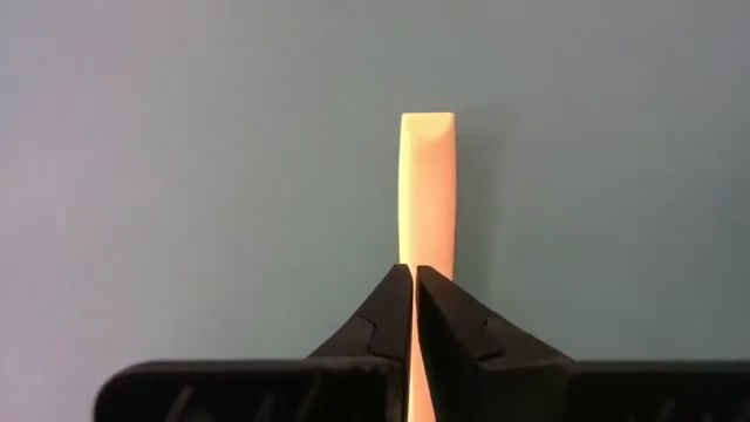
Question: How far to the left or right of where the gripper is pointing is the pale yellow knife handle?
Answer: 6mm right

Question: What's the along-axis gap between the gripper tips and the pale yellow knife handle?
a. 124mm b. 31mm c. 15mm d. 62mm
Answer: b.

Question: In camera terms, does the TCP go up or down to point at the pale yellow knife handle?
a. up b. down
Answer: a.

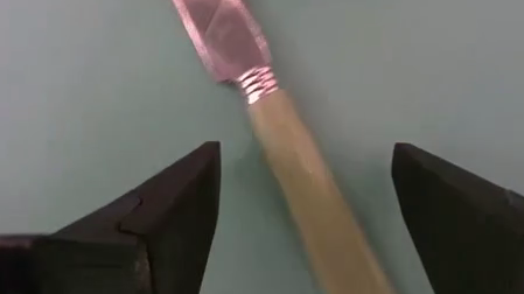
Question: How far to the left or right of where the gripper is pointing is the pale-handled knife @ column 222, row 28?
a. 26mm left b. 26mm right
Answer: a.

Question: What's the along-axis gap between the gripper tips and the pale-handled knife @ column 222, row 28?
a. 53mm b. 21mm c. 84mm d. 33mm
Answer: b.

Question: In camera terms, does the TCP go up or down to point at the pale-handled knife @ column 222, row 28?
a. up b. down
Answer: a.

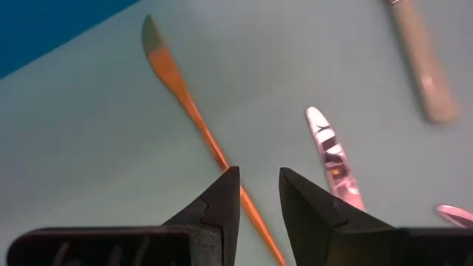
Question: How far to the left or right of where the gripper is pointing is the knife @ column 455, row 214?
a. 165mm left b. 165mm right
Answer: b.

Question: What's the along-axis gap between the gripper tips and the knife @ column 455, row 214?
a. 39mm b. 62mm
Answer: b.

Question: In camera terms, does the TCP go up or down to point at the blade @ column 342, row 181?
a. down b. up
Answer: a.

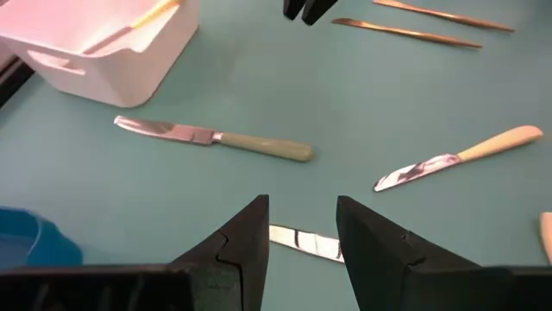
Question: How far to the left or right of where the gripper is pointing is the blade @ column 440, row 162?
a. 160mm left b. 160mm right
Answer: b.

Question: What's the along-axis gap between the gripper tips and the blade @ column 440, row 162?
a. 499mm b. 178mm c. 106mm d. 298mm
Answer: b.

